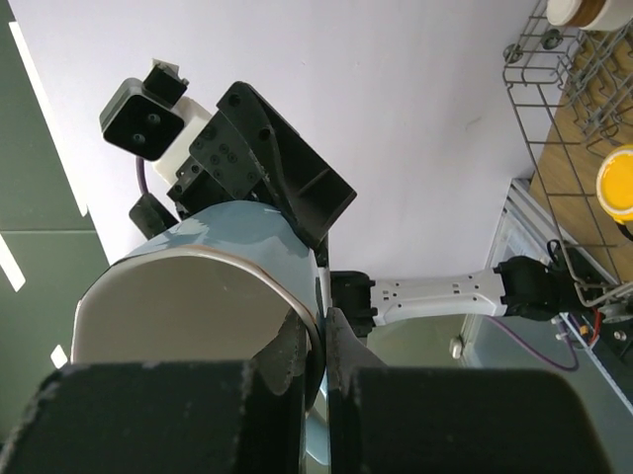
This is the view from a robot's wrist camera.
Estimate the camera's range to the spot at pixel (162, 64).
A. 25.6 centimeters
B. 109.0 centimeters
C. 52.9 centimeters
D. 224.6 centimeters
A. 25.6 centimeters
How far into the scene is the spot at pixel (349, 228), counting from the camera?
A. 90.2 centimeters
B. 172.8 centimeters
A. 90.2 centimeters
Work out how far the spot at pixel (211, 328) is from the camera's viewpoint.
A. 52.8 centimeters
B. 30.5 centimeters
C. 10.2 centimeters
D. 17.6 centimeters
D. 17.6 centimeters
Would you say the spot at pixel (373, 211) sits under 60 centimeters away from the camera?
A. No
B. Yes
A. No
Measure the straight-line distance from the spot at pixel (127, 341) to the spot at pixel (440, 124).
A. 73.5 centimeters
B. 329.1 centimeters
C. 155.5 centimeters
D. 34.7 centimeters
A. 73.5 centimeters
